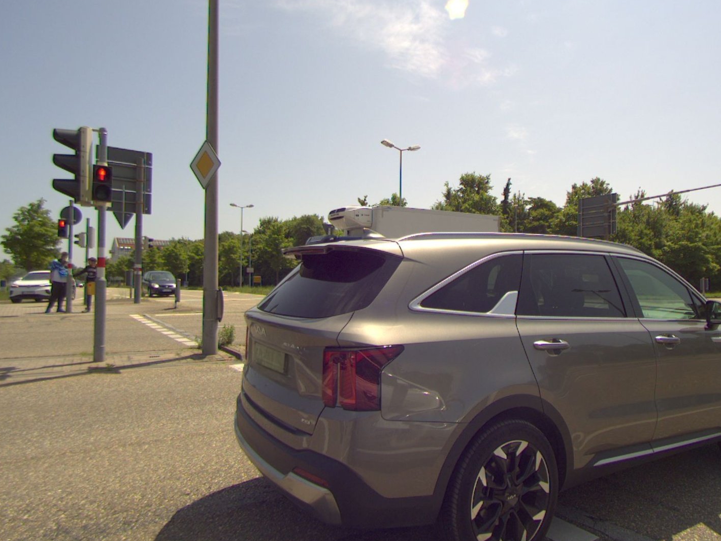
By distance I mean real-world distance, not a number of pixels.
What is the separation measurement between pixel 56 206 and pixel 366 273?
17355 millimetres

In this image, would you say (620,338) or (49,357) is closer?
(620,338)

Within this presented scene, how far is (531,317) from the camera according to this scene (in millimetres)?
2741

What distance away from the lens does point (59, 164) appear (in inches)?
316

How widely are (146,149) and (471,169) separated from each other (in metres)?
43.9

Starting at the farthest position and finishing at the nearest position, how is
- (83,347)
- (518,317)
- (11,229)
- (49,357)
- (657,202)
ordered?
1. (657,202)
2. (11,229)
3. (83,347)
4. (49,357)
5. (518,317)

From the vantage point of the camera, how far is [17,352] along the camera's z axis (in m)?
8.53

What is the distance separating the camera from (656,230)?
48832 mm

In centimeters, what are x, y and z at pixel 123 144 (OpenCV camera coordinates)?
(-1056, -542, 2315)

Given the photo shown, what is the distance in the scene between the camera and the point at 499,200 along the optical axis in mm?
58838

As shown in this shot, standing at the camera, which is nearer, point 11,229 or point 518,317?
point 518,317

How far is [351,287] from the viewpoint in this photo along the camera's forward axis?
90.2 inches

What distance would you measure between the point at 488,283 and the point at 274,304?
2.26 meters

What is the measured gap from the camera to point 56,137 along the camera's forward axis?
26.4 ft

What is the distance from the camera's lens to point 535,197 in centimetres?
5379

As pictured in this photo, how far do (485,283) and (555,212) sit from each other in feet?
155

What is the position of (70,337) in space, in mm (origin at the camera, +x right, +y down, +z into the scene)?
(-5817, 1288, 10528)

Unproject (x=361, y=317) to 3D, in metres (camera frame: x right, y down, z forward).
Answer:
(0.01, 0.20, 2.25)

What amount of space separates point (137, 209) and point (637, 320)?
76.6 feet

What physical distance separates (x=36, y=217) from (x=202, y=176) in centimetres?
3398

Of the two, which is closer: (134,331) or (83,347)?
(83,347)

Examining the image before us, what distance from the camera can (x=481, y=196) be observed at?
163 feet

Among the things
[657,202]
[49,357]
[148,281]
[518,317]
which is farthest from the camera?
[657,202]
